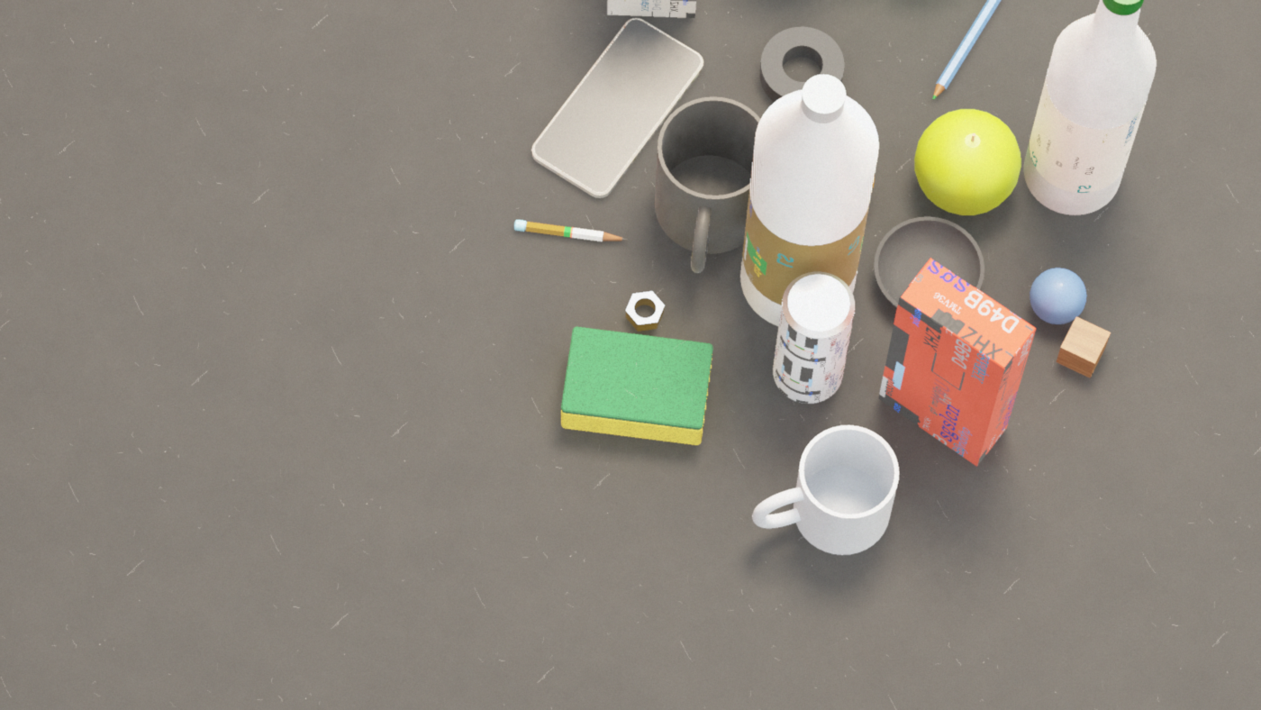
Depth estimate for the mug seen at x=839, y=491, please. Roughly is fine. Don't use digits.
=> Two hundred eighty-two centimetres
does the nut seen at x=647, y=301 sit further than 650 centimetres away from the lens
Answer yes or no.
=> No
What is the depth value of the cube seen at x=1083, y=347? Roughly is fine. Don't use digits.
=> Two hundred eighty-five centimetres
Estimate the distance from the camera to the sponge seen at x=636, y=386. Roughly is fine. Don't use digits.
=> Two hundred eighty-two centimetres
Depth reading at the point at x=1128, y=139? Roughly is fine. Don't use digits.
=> Two hundred eighty-two centimetres
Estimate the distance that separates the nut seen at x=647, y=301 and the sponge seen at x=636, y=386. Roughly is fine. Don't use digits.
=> Nine centimetres
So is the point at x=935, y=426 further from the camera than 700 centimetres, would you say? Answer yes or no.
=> No
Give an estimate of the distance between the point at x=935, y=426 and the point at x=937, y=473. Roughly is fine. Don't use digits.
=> Four centimetres
